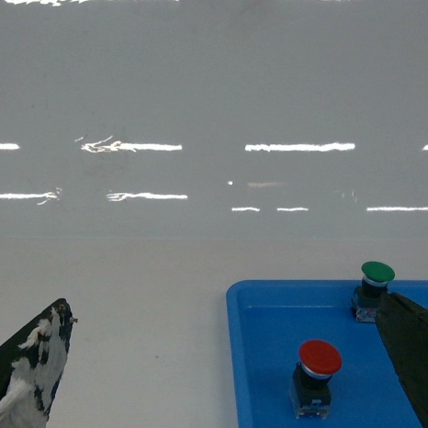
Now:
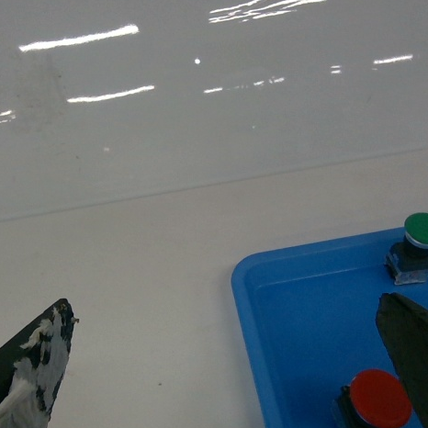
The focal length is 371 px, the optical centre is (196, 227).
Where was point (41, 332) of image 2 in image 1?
on the gripper
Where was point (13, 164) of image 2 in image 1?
[76, 198]
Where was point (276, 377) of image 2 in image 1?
[250, 365]
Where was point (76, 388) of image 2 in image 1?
[91, 351]
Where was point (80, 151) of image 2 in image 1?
[128, 197]
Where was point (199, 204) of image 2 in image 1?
[211, 251]
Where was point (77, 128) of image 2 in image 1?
[131, 180]
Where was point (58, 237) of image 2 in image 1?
[96, 256]
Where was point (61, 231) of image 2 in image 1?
[100, 253]
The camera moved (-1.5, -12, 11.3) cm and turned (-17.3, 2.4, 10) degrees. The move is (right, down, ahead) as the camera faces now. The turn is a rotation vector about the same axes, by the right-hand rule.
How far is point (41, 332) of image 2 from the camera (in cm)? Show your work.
Same point in image 1: it moves with the camera, so can't triangulate
Estimated depth ~ 8.0 cm
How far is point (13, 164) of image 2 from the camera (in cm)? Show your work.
Same point in image 1: (76, 198)
Lens distortion: small
Without the rotation = (76, 198) rotated by (17.3, -2.4, -10) degrees = (36, 103)
Shift in y = 103 - 164 = -61 px
Pixels from centre = 103 - 227 = -124 px
Depth = (focal length * move down - pixels from centre * move ahead) / shift = (371 * (-12) - (-124) * 11.3) / (-61) = (-4452 - (-1401.2)) / (-61) = -3050.8 / (-61) = 50.0 cm
